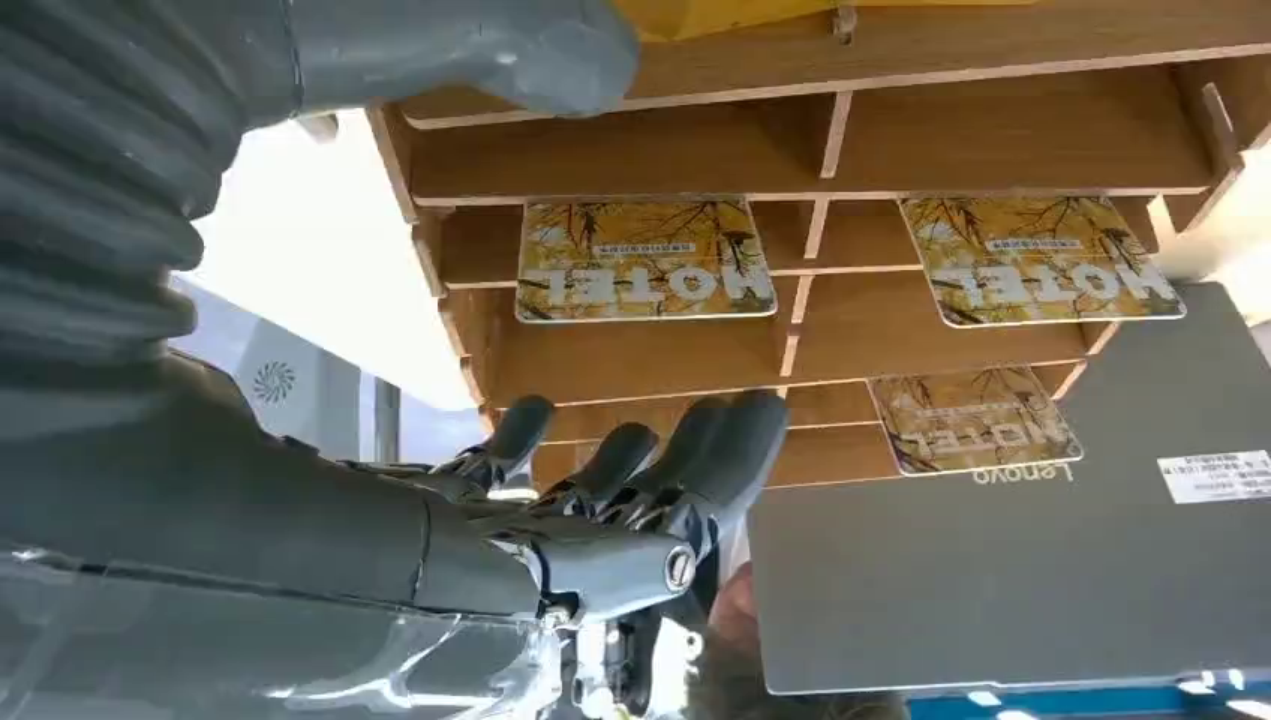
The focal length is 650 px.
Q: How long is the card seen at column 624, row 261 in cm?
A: approximately 5.2cm
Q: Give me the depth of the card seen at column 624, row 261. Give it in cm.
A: approximately 13.9cm
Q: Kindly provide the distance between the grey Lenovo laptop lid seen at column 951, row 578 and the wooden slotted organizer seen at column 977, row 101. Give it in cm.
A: approximately 31.6cm
